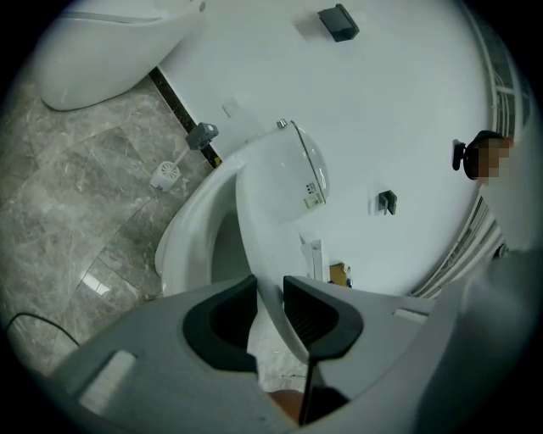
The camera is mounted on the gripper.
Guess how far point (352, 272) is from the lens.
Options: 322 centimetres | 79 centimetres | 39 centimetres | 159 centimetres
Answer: 159 centimetres
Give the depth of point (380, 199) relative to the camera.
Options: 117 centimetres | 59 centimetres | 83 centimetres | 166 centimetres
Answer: 83 centimetres
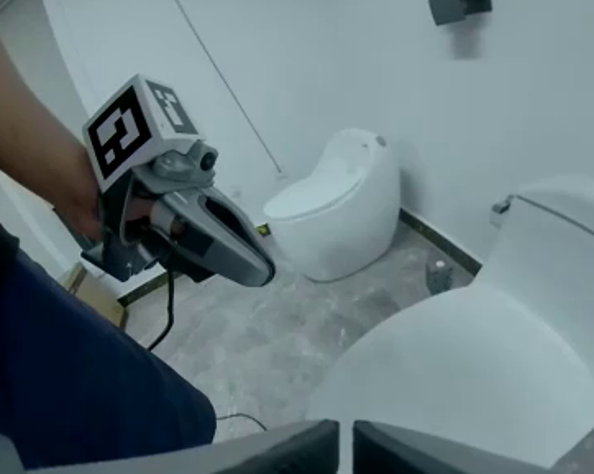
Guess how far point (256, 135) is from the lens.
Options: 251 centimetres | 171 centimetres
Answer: 171 centimetres
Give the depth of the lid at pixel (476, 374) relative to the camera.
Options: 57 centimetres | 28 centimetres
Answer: 28 centimetres
